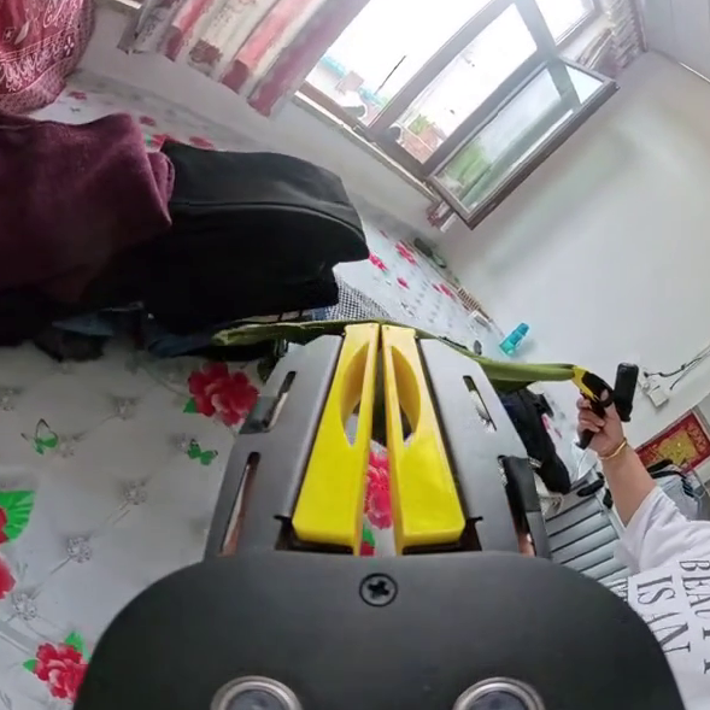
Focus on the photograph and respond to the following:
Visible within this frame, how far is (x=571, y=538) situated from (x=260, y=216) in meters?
2.330

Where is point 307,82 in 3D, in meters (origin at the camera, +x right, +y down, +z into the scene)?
(-0.298, -1.510, 1.521)

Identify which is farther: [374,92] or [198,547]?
[374,92]

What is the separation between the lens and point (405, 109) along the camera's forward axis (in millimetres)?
1845

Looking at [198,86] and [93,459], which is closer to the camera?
[93,459]

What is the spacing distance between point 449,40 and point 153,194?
2244 millimetres

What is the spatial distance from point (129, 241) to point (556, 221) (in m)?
2.418

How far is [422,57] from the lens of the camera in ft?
5.155

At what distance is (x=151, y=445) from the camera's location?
1.542ft

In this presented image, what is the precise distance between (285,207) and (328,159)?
1567 millimetres

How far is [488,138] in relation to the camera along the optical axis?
2.096 meters

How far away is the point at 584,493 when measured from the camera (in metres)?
1.720

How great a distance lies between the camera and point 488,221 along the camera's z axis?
7.507ft

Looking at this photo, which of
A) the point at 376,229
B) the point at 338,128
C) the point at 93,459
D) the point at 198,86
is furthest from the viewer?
the point at 376,229

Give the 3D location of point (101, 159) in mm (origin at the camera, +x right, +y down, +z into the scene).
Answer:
(-333, -240, 323)

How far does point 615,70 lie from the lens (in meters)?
1.421

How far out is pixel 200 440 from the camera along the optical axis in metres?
0.533

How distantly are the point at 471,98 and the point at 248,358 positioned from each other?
7.982ft

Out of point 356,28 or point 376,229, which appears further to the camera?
point 376,229

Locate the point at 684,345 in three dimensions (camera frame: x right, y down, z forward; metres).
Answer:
(1.900, -0.015, 1.387)

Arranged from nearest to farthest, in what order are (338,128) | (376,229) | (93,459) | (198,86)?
(93,459)
(198,86)
(338,128)
(376,229)

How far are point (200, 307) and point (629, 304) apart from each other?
2.236m

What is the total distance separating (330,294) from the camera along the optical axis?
62.6 cm
